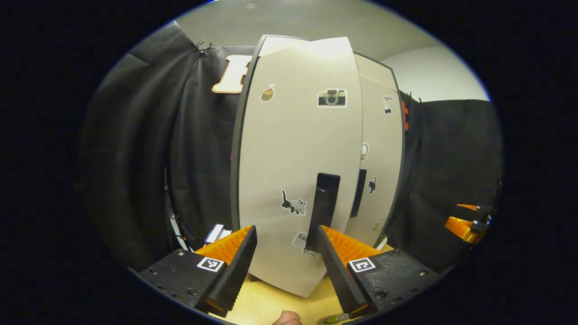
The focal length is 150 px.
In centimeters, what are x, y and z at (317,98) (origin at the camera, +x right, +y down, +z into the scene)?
(4.8, -12.3, 21.0)

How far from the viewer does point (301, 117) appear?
0.230 metres

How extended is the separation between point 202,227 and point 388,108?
106.4 centimetres

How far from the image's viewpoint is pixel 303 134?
0.752 ft

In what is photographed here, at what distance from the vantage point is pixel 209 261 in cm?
6.3

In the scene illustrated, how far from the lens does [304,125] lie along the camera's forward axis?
228 millimetres

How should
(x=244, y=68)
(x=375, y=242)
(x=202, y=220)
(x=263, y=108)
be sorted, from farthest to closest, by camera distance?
(x=202, y=220) → (x=244, y=68) → (x=375, y=242) → (x=263, y=108)

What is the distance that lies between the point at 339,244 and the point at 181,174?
73.8 centimetres

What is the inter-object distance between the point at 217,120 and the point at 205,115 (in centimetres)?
7.5

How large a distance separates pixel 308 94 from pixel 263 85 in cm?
12.6

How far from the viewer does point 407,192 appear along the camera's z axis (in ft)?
2.761

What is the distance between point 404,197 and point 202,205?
4.575 feet

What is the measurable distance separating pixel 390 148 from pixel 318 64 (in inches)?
13.04

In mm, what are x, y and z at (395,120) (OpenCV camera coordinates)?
(342, -160, 347)

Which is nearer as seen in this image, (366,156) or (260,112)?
(260,112)

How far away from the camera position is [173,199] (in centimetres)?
55.3

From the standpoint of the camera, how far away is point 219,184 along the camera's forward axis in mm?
652

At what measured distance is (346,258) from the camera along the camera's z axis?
80 mm

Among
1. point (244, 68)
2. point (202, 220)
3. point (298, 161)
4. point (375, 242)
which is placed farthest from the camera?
point (202, 220)

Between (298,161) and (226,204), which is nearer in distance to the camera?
(298,161)

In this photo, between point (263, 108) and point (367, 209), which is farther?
point (367, 209)

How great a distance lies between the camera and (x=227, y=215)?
0.680m

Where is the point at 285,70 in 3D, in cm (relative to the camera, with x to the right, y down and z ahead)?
(-0.6, -22.8, 24.8)
